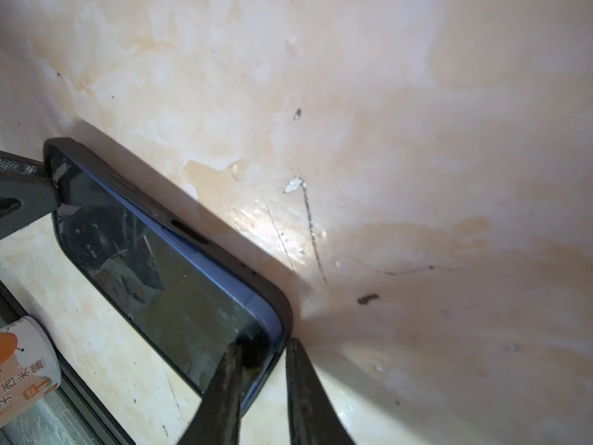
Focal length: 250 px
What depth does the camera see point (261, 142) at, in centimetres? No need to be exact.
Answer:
Roughly 8 cm from the viewpoint.
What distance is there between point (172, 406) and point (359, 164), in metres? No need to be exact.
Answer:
It's about 0.17 m.
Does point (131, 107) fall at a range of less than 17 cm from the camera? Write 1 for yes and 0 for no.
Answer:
1
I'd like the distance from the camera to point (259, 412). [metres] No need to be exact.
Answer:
Approximately 0.12 m.
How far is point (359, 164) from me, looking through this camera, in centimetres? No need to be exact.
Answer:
It's roughly 8 cm from the lens.
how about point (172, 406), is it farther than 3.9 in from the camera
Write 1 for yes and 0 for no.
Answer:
1
